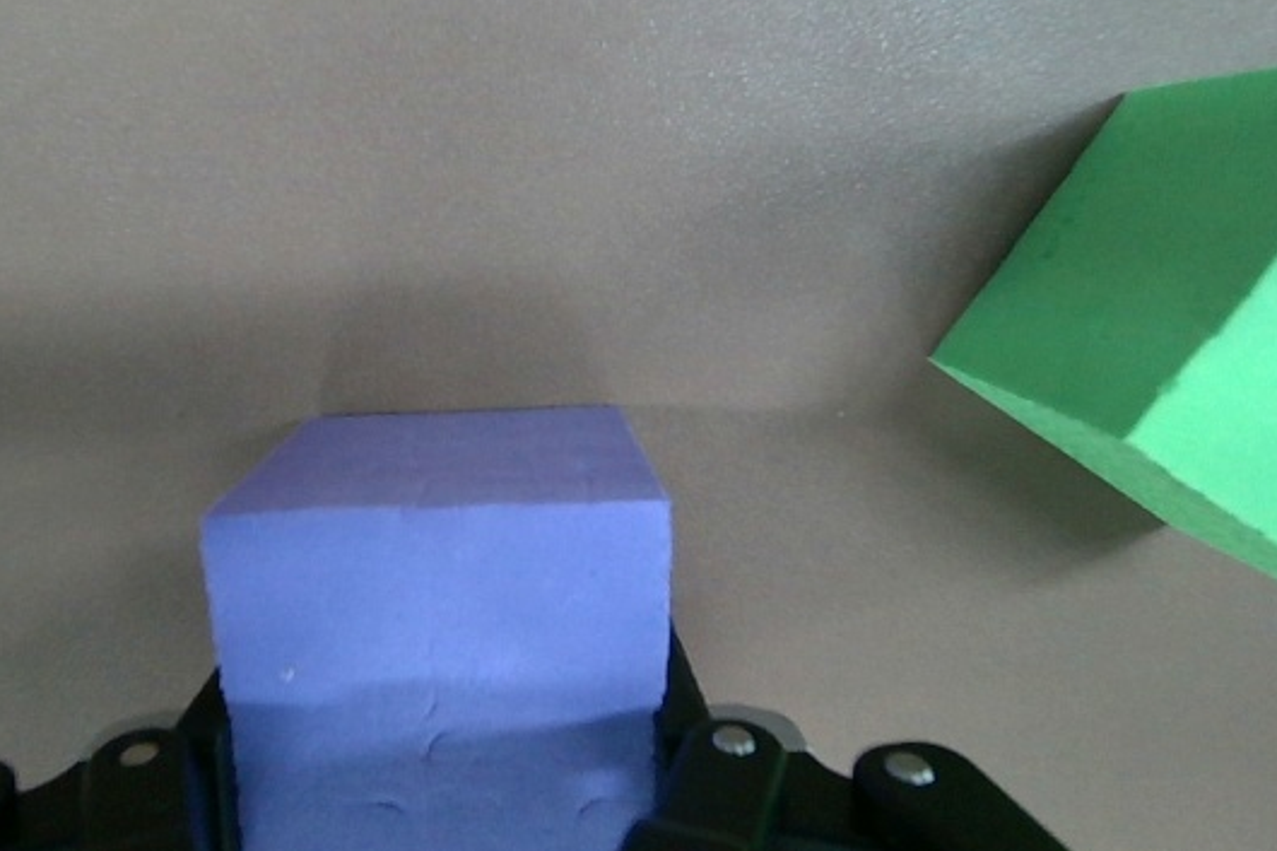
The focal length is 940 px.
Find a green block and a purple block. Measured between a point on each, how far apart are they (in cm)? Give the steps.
Green block: pixel (1128, 326), depth ≈ 13.1 cm
Purple block: pixel (437, 584), depth ≈ 11.5 cm
Difference across the image ≈ 10.2 cm
Depth difference = 13.1 - 11.5 = 1.6 cm
Straight-line distance = √(difference across the image² + depth difference²) = √(10.2² + 1.6²) = 10.3 cm
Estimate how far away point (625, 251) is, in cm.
17.5
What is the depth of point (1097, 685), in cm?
18.6
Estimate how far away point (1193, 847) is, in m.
0.191
